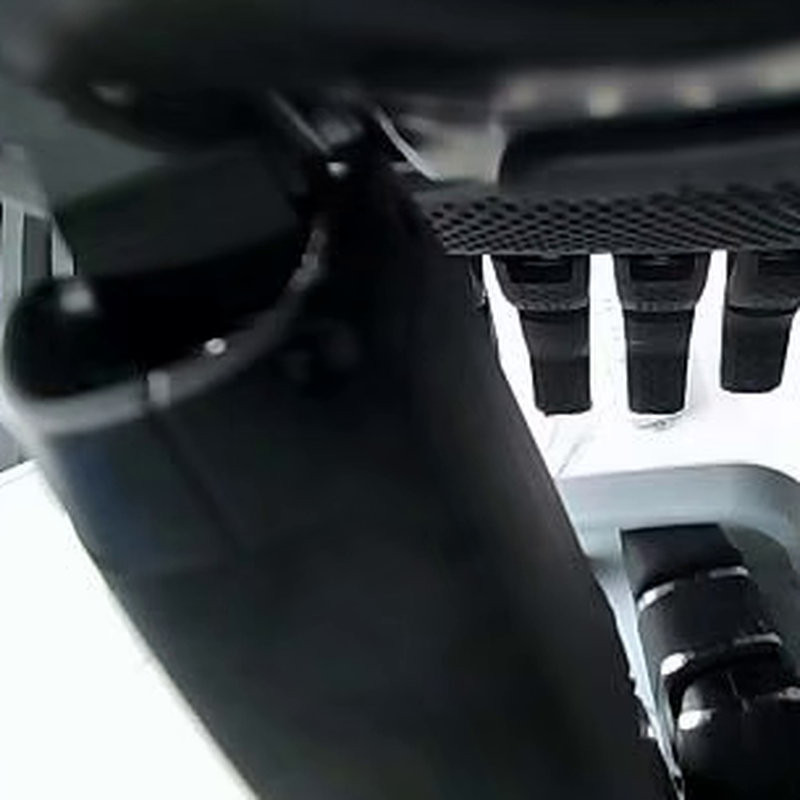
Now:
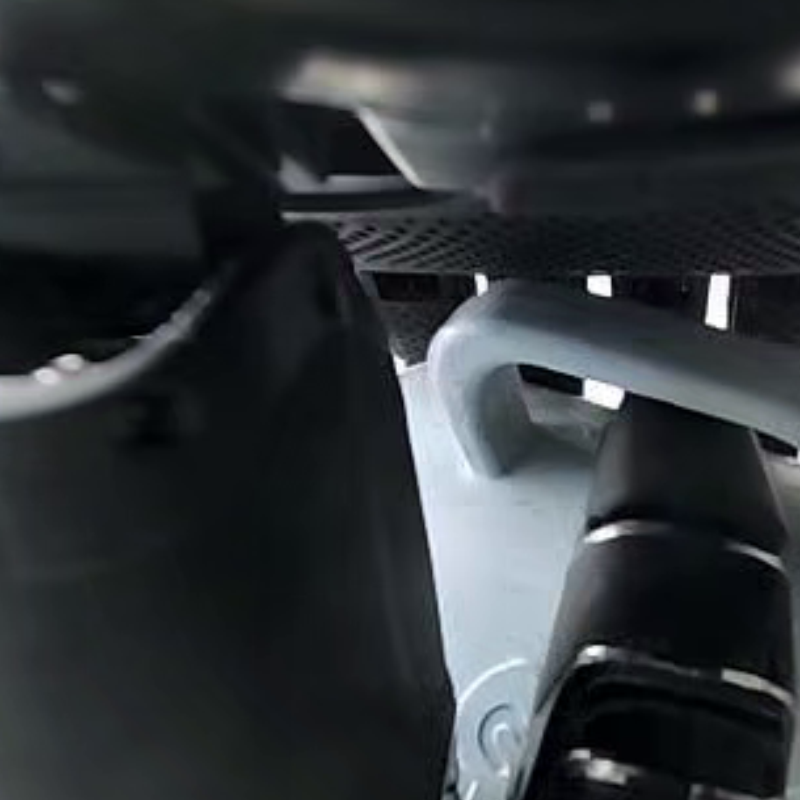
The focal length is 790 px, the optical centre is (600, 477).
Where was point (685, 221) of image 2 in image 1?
on the gripper
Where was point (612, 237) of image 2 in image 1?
on the gripper
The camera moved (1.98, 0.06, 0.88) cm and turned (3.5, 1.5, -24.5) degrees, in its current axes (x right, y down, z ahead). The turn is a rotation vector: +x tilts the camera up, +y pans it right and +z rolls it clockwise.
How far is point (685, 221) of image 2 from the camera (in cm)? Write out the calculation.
Same point in image 1: it moves with the camera, so can't triangulate
Estimated depth ≈ 6.8 cm
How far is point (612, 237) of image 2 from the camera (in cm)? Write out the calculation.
Same point in image 1: it moves with the camera, so can't triangulate
Estimated depth ≈ 7.3 cm
